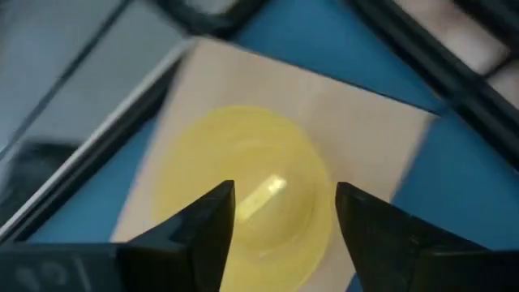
**Question:** sideways move needed to align with the yellow bowl at 244,145 in centimetres?
**Answer:** left by 2.4 centimetres

**Question:** Give the along-axis distance from the fingertip plane to the yellow bowl at 244,145. In centimetres, please.
**Answer:** 10.1 centimetres

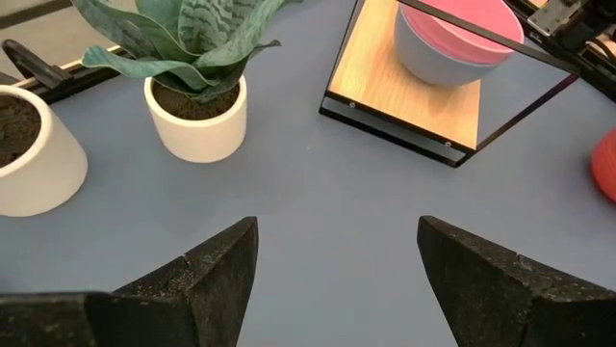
**Question:** sideways move needed to align with the potted plant at 43,162 in centimetres?
**Answer:** left by 22.6 centimetres

**Question:** Give the along-axis distance from the fingertip plane to the potted plant at 43,162. In centimetres, please.
**Answer:** 14.0 centimetres

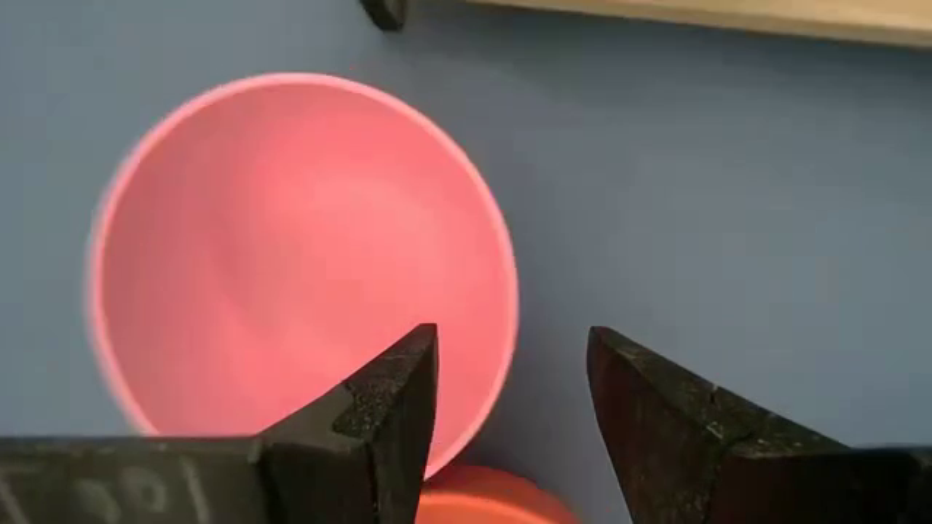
**Question:** sideways move needed to align with the pink bowl at 299,235 in centimetres?
**Answer:** left by 9.2 centimetres

**Question:** Give the along-axis distance from the fingertip plane to the pink bowl at 299,235. In centimetres, please.
**Answer:** 12.0 centimetres

